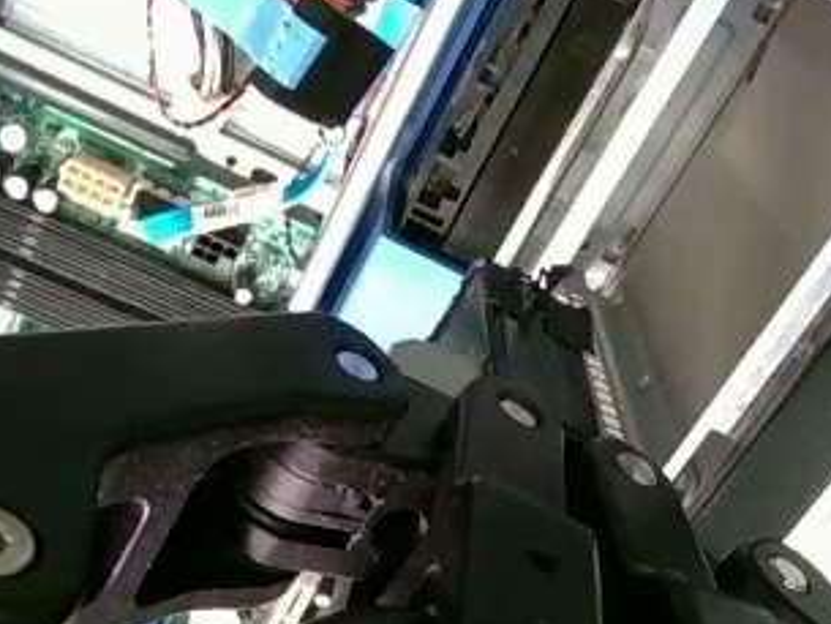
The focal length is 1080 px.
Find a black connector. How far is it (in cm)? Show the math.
Location: (333, 85)
Edges: (293, 109), (350, 20)
Span in pixels = sqrt((350 - 293)**2 + (109 - 20)**2) = 106 px
Actual span ~ 1.3 cm
Distance = focal length * actual span / span in pixels = 1080 * 1.3 / 106 = 13.2 cm
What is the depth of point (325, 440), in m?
0.108
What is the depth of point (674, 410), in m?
0.276
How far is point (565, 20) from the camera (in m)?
0.182
